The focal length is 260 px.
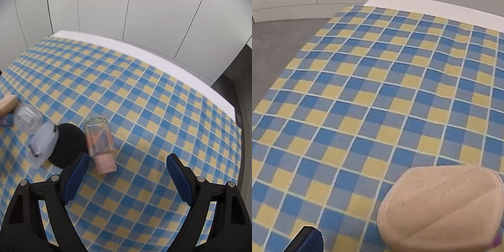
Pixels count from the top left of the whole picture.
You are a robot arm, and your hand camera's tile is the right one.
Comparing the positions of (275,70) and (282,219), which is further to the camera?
(275,70)

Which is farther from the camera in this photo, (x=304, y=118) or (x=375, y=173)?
(x=304, y=118)

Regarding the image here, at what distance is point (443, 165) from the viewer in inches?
6.36

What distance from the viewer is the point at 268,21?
4.000 ft

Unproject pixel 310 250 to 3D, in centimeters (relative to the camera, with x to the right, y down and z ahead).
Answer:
(-3.0, 5.1, 9.6)

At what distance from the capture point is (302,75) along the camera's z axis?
225mm

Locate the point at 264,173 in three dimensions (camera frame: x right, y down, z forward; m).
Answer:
(-0.083, 0.031, 0.169)

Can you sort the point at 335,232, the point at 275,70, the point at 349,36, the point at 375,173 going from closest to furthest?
the point at 335,232, the point at 375,173, the point at 349,36, the point at 275,70

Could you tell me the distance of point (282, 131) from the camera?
189 millimetres

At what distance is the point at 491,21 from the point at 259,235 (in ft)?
1.02

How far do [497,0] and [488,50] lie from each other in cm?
83.9

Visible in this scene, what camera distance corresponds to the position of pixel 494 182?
0.390 feet

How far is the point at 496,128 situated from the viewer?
6.93 inches

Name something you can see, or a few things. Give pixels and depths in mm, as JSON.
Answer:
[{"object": "beige pouch", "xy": [441, 212], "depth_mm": 114}, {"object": "checked tablecloth", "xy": [427, 93], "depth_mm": 199}]

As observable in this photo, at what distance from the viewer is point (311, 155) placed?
6.85 inches

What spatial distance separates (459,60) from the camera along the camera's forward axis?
0.727 ft

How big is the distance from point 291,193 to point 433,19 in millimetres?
230
